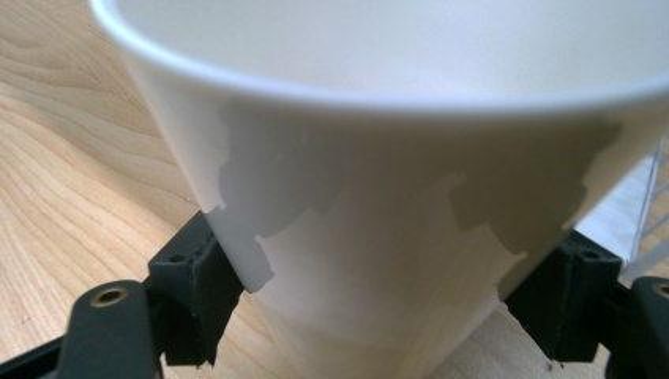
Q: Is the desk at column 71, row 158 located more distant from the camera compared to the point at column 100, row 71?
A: nope
